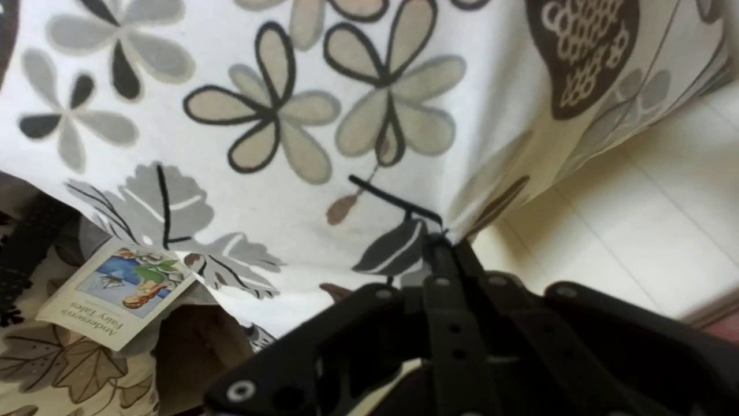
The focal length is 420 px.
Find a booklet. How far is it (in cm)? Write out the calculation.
Position in the image: (122, 289)
Opposite edges: (83, 264), (148, 329)
Size in the image = sqrt((148 - 83)**2 + (329 - 264)**2) = 92 px
Physical size ~ 14.1 cm
Depth = focal length * physical size / size in the image = 420 * 14.1 / 92 = 64.4 cm
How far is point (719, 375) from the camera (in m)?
0.09
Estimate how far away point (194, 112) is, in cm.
14.3
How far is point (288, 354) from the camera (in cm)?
9.5
